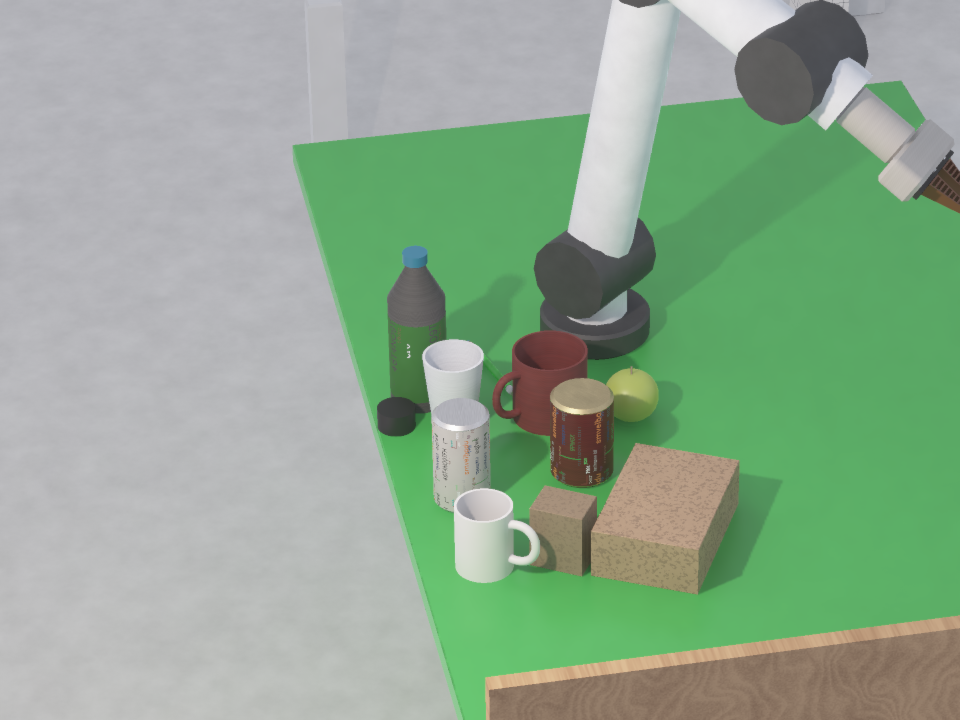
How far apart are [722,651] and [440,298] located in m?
0.817

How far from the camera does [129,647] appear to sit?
15.962 feet

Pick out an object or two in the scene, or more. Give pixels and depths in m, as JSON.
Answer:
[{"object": "mug", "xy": [540, 376], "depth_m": 4.039}, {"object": "bottle", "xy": [414, 326], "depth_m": 4.061}]

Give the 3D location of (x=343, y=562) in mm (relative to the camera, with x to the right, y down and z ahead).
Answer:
(-201, 298, 5029)

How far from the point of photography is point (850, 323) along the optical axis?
14.056ft

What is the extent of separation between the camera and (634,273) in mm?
4205

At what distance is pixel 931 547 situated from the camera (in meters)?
3.881

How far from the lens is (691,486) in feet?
12.734

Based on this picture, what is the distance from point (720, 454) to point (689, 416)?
0.088 meters

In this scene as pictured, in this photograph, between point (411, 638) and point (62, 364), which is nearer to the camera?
point (411, 638)

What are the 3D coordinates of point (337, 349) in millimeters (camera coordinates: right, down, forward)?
(-230, -17, 5519)

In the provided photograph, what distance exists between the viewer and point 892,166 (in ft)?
12.338

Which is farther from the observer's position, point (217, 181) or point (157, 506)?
point (217, 181)

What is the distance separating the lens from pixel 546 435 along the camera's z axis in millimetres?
4083

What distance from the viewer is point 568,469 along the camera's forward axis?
3.976 meters

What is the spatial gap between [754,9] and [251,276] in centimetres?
203.1

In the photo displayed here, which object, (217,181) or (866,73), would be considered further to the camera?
(217,181)

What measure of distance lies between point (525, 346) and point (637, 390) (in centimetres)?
14.7
